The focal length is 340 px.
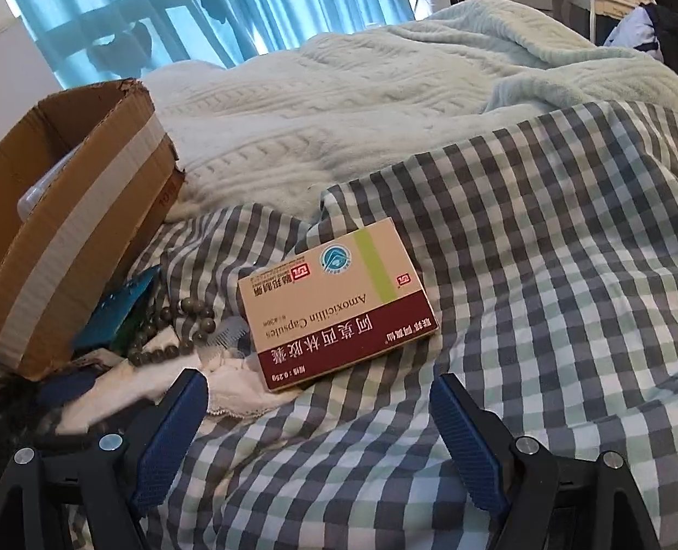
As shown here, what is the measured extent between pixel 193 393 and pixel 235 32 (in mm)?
2101

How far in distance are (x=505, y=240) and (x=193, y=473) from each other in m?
0.23

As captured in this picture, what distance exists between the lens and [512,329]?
0.520ft

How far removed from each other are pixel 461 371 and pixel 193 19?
1805 millimetres

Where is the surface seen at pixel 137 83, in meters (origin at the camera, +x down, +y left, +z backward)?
(-0.179, 0.181, -0.230)

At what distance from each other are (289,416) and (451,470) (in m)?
0.09

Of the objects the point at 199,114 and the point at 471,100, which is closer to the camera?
the point at 471,100

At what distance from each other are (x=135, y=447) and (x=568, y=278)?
0.673ft

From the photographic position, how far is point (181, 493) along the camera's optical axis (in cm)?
13.2

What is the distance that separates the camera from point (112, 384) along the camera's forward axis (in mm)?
200

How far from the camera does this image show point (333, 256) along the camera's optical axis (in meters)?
0.20

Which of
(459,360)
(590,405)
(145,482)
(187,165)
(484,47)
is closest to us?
(145,482)

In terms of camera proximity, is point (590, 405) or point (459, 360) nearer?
point (590, 405)

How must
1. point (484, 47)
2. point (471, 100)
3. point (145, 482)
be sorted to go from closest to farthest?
1. point (145, 482)
2. point (471, 100)
3. point (484, 47)

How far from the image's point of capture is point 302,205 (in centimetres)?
25.2

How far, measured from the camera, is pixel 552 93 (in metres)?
0.19

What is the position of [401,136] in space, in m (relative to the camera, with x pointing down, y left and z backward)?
(-0.107, -0.049, -0.240)

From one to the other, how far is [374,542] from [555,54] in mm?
470

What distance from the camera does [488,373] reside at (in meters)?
0.15

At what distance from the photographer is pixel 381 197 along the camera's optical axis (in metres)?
0.22

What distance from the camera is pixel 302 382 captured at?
0.622ft

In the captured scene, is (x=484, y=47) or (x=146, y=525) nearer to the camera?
(x=146, y=525)

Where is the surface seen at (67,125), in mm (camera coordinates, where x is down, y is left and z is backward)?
(-197, 344, -293)
